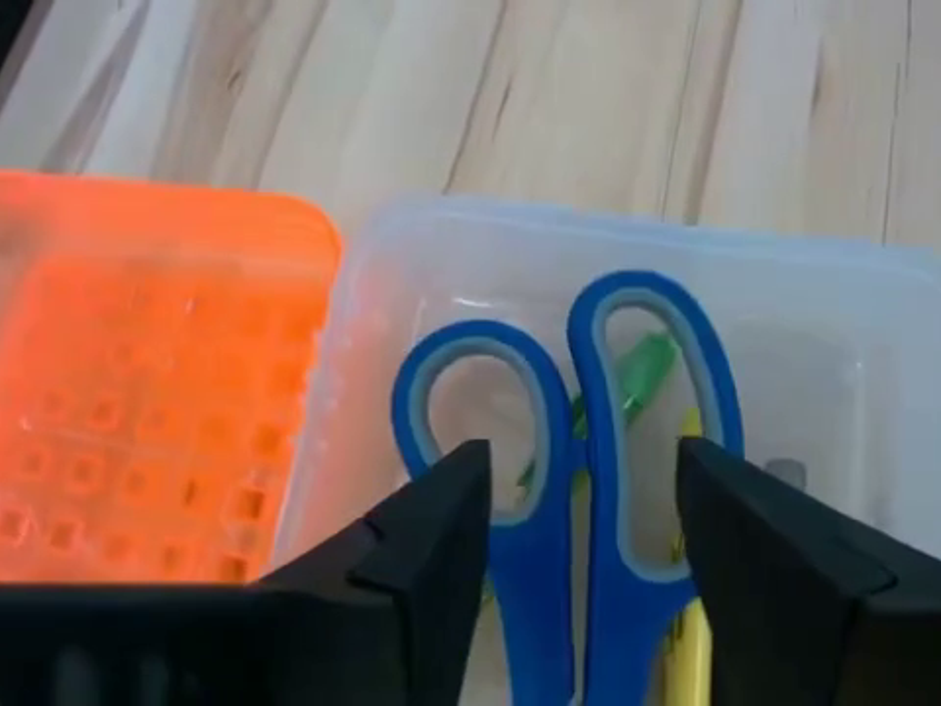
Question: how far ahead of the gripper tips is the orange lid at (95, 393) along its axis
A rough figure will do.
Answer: 0.06 metres

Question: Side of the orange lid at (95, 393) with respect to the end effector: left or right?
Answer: left

